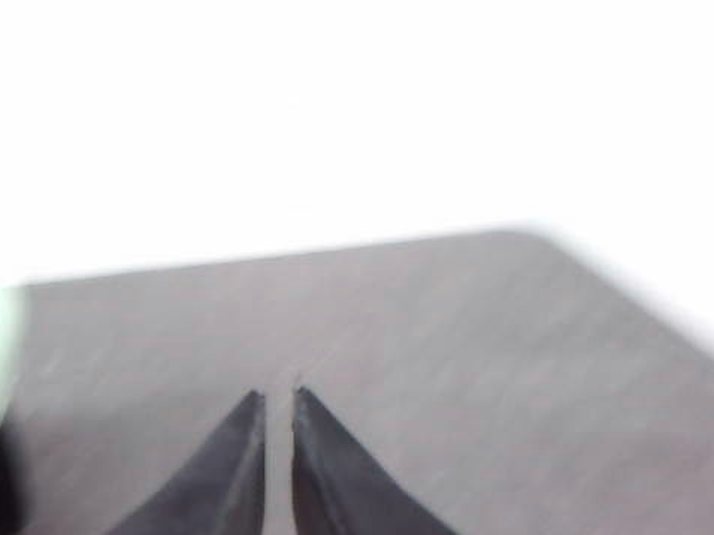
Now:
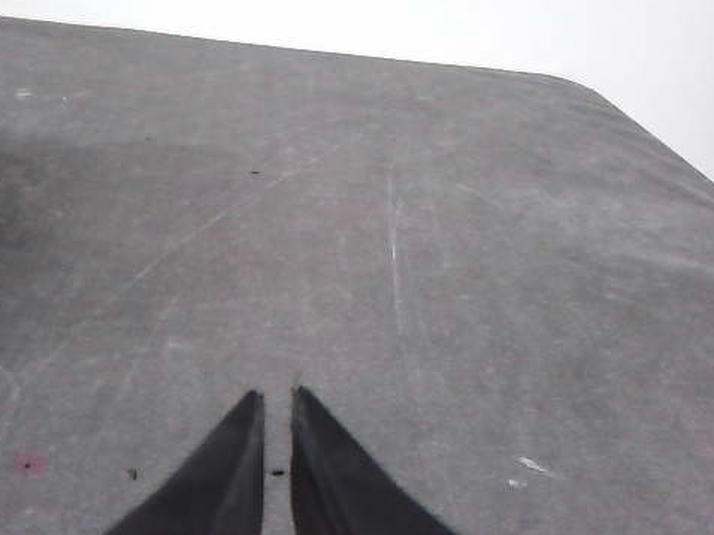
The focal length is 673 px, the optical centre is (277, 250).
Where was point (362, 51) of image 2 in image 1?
[338, 244]
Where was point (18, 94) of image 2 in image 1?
[44, 371]
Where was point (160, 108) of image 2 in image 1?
[169, 353]
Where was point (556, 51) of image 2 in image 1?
[510, 210]
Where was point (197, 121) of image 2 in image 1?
[203, 361]
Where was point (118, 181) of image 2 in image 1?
[142, 448]
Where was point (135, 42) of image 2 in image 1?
[138, 282]
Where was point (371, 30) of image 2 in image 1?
[342, 226]
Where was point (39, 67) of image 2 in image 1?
[60, 333]
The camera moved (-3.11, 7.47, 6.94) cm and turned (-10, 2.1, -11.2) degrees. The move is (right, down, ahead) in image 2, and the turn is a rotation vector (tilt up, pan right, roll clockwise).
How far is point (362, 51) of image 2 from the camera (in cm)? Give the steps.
Match in image 1: (338, 244)
Lens distortion: small
With the camera's turn undone = (338, 244) rotated by (10, -2.1, 11.2) degrees = (326, 136)
Parallax in y = 136 - 51 = 85 px
Pixels from centre = 136 - 250 = -114 px
Depth = (focal length · move down - pixels from centre · move ahead) / parallax = (673 · 7.47 - (-114) · 6.94) / 85 = (5027.31 - (-791.16)) / 85 = 5818.47 / 85 = 68.5 cm
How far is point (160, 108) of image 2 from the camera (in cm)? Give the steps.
Match in image 1: (169, 353)
Lens distortion: small
With the camera's turn undone = (169, 353) rotated by (10, -2.1, 11.2) degrees = (138, 211)
Parallax in y = 211 - 108 = 103 px
Pixels from centre = 211 - 250 = -39 px
Depth = (focal length · move down - pixels from centre · move ahead) / parallax = (673 · 7.47 - (-39) · 6.94) / 103 = (5027.31 - (-270.66)) / 103 = 5297.97 / 103 = 51.4 cm
